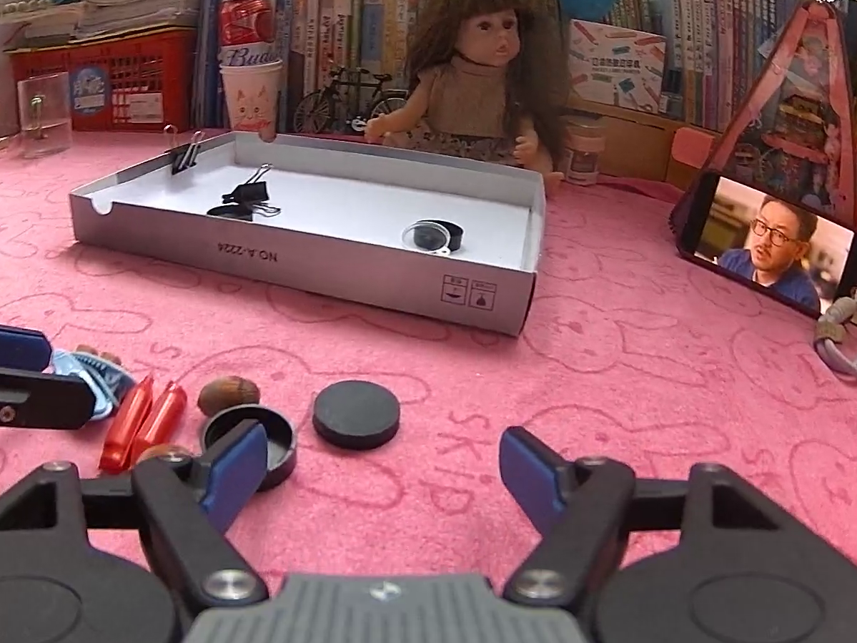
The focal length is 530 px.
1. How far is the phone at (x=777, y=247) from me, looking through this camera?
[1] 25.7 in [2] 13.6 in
2
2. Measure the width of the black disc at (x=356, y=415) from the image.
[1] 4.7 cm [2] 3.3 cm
2
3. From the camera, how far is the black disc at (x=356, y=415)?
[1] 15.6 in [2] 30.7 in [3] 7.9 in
3
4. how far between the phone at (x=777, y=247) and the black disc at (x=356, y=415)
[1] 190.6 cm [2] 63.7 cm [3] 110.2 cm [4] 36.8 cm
4
